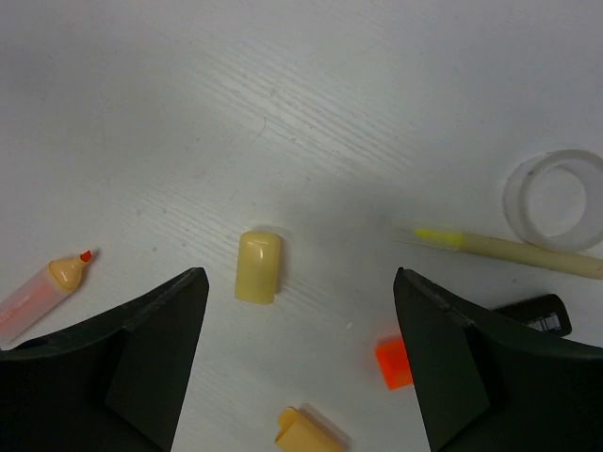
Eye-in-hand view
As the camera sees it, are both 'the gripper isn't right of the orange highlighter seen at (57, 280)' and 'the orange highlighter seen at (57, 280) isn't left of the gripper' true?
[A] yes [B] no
[B]
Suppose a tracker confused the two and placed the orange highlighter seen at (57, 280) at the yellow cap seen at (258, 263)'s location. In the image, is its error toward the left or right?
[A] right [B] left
[A]
